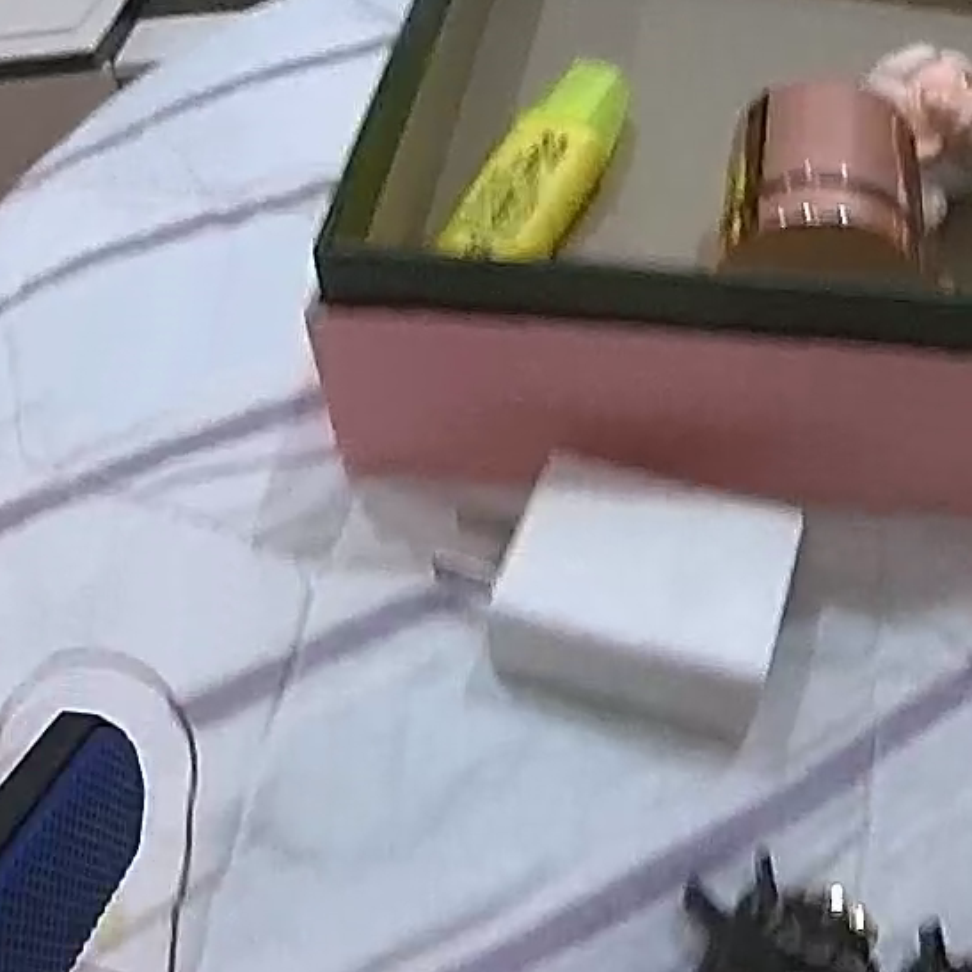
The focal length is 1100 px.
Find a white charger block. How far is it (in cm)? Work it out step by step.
Location: (644, 596)
Edge pixels: (504, 557), (780, 628)
Size in the image = sqrt((780 - 504)^2 + (628 - 557)^2) = 285 px
Actual size ≈ 5.0 cm
Depth = focal length * actual size / size in the image = 1100 * 5.0 / 285 = 19.3 cm
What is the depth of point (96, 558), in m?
0.208
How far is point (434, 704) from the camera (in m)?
0.192
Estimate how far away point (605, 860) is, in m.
0.174
